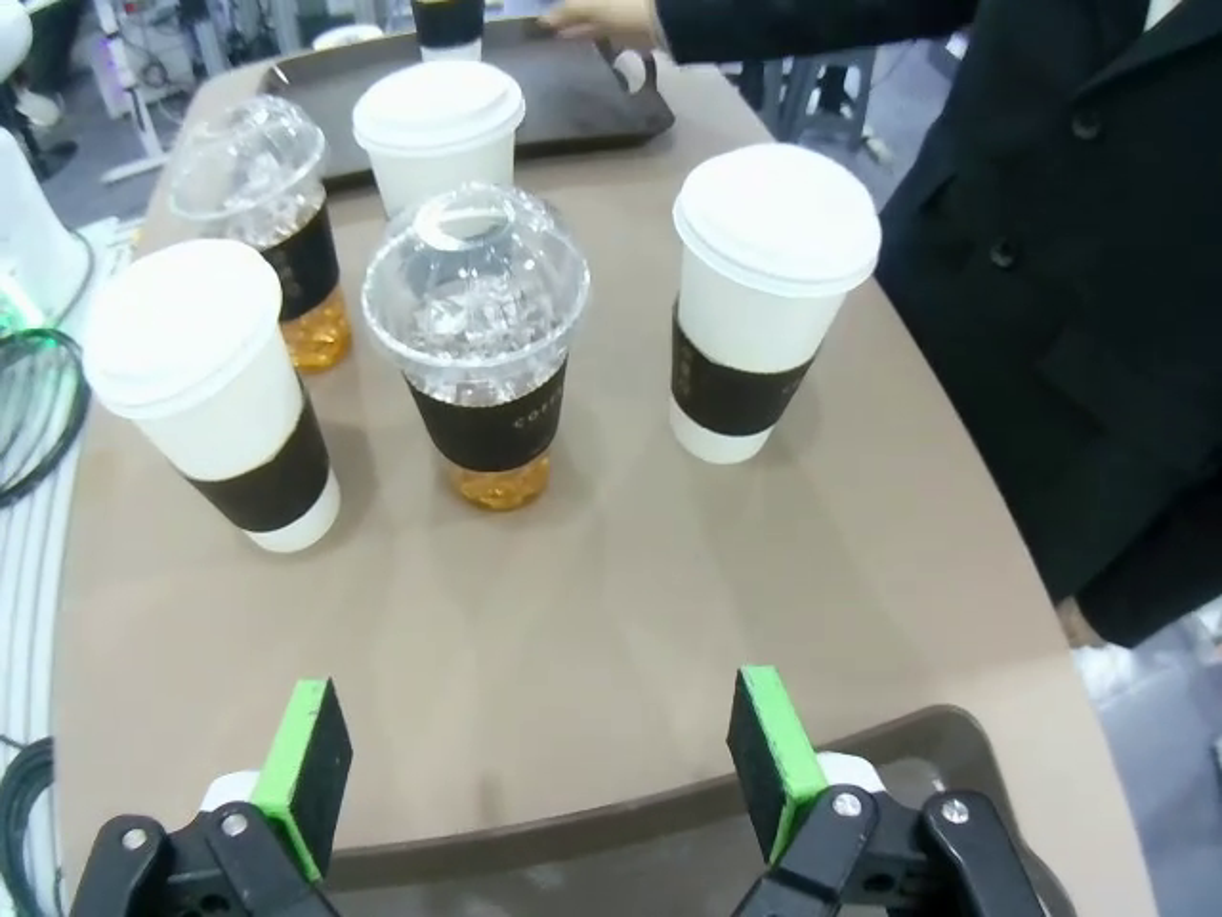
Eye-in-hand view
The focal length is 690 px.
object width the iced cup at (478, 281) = 7.8 cm
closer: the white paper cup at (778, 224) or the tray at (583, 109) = the white paper cup
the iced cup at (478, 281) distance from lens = 23.5 cm
